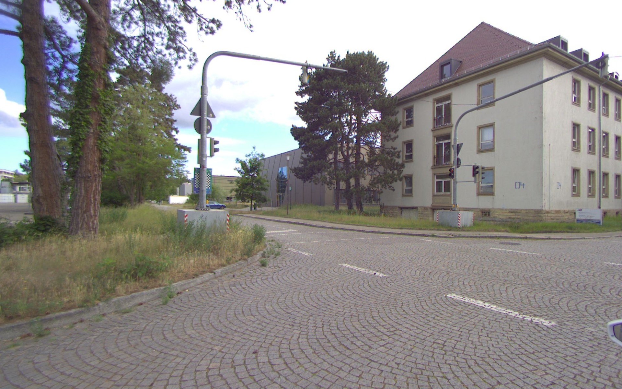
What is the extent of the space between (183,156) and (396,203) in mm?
24737

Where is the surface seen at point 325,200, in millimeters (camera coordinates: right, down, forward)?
(1859, 533, 47581)

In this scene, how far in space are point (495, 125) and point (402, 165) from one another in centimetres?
1018

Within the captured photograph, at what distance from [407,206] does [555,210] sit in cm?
1296

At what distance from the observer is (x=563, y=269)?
6.89 meters

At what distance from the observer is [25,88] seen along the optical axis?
8364mm

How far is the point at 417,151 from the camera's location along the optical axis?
1272 inches

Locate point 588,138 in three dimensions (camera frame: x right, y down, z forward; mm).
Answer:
(23734, -4798, 27541)

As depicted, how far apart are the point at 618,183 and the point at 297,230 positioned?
34222mm

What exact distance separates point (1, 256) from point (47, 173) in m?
3.49

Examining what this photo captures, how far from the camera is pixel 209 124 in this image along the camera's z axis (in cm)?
1114

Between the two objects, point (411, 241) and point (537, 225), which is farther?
point (537, 225)

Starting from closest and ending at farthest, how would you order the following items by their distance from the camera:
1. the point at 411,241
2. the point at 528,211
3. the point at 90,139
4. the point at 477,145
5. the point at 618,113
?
the point at 90,139 < the point at 411,241 < the point at 528,211 < the point at 477,145 < the point at 618,113

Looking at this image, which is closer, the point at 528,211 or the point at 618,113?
the point at 528,211

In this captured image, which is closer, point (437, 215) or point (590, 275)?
point (590, 275)

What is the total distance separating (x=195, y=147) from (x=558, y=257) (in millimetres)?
11284

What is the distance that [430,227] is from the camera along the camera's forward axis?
17.6 metres

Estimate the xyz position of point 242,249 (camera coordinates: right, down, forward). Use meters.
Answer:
(-1.80, 1.28, 8.16)

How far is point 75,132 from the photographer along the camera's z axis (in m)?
8.31

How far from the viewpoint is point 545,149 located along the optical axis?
23293 mm

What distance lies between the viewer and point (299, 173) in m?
33.1

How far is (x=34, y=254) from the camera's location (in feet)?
21.9

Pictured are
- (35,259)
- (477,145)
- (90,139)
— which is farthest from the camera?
(477,145)
